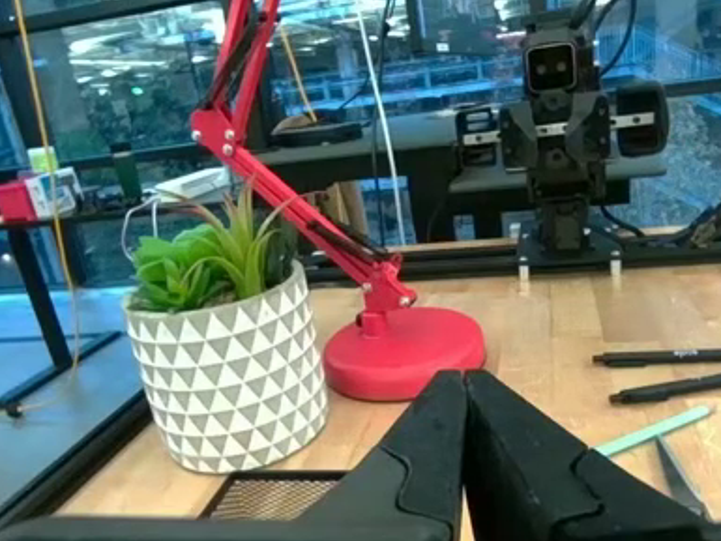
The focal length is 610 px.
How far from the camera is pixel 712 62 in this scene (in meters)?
2.429

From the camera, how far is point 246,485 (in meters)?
0.429

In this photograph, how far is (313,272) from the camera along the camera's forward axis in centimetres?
84.7

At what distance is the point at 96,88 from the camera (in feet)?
11.267

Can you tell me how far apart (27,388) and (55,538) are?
118.93 inches

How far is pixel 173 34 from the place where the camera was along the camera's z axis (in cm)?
325.3

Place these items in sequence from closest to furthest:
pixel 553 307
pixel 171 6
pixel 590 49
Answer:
pixel 590 49 → pixel 553 307 → pixel 171 6

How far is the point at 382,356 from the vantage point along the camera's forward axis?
0.531m

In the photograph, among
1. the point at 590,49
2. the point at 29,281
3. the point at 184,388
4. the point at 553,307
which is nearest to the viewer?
the point at 184,388

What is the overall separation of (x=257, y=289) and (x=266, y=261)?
2.3cm

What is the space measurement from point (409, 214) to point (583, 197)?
0.473 metres

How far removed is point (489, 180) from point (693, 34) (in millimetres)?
1947

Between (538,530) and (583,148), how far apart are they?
0.540 m

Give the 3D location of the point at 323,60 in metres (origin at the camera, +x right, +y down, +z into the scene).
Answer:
(-0.177, -1.030, 3.041)

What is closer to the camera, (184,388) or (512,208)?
(184,388)

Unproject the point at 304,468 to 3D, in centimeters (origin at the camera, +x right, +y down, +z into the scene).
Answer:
(-4.0, 14.4, 43.9)

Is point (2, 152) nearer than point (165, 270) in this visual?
No

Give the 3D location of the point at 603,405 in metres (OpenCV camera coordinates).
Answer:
(0.188, 0.104, 0.449)

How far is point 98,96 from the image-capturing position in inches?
135.52

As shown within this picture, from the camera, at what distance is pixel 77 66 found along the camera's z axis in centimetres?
342.0

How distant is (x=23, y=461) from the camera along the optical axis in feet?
6.937

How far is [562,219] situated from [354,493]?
717mm

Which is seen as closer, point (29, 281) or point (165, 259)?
point (165, 259)
